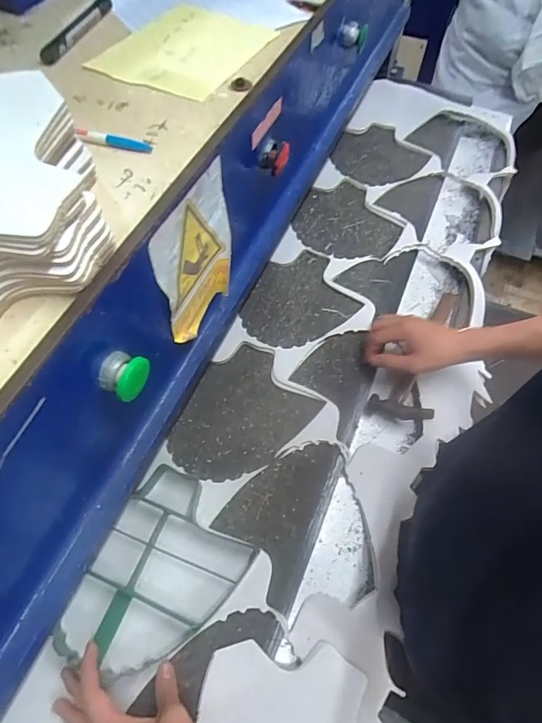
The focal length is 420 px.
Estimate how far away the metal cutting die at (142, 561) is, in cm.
48.4
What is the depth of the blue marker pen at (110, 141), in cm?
38.9
